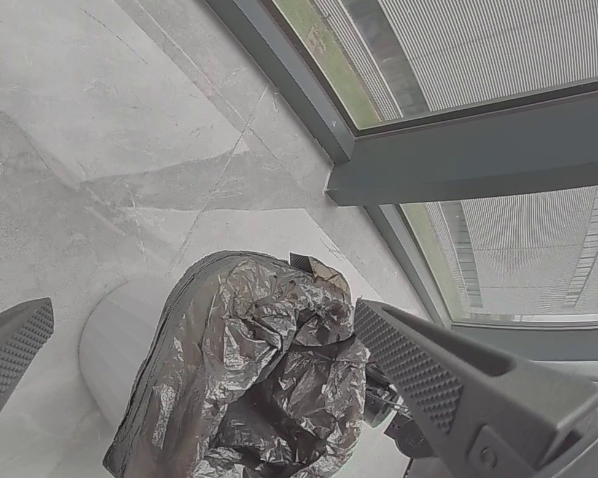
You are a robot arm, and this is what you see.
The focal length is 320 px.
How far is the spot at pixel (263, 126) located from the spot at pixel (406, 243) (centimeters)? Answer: Straight line: 67.9 centimeters.
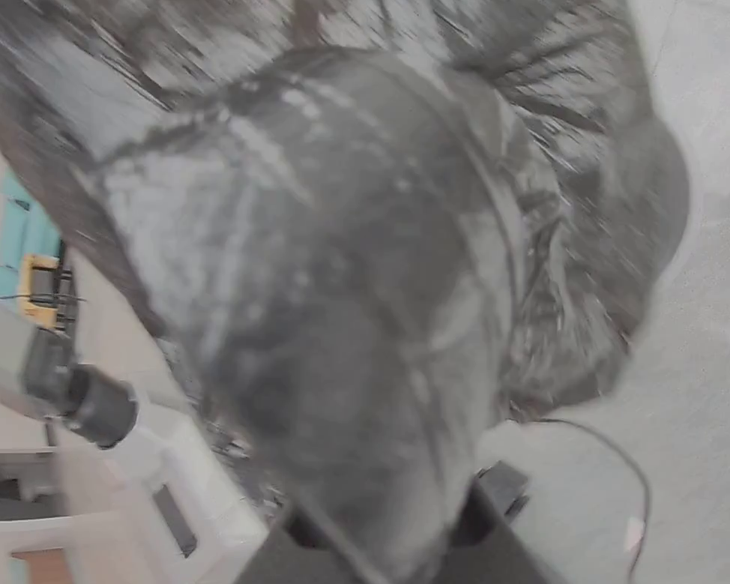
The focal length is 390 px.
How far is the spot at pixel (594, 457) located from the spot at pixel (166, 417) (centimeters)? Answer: Straight line: 55.9 centimeters.
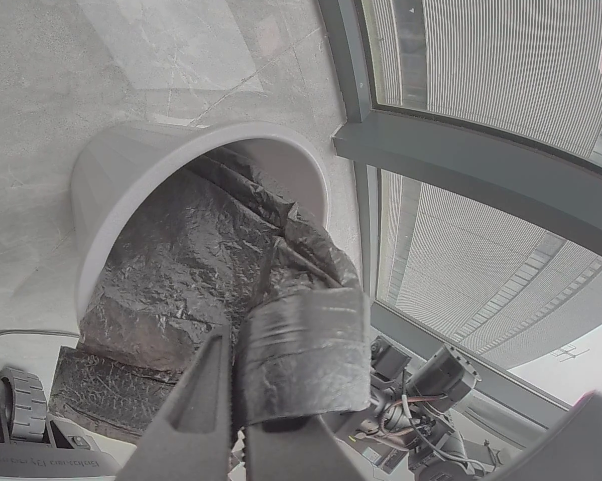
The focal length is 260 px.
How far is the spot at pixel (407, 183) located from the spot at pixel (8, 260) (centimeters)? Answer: Straight line: 99.8 centimeters.
